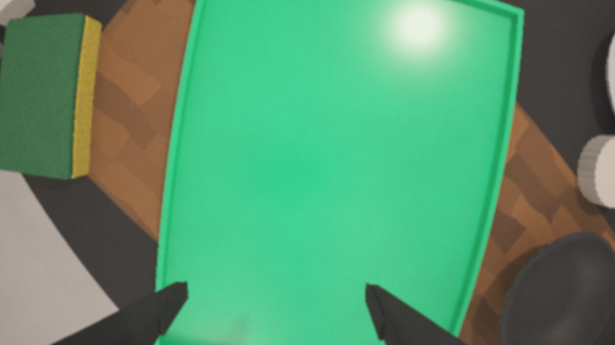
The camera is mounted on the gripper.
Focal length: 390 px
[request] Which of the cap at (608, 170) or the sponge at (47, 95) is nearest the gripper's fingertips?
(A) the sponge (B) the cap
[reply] A
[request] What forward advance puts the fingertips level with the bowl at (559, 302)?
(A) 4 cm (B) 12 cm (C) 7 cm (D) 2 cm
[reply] B
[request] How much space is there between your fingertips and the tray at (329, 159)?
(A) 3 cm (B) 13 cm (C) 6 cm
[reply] B
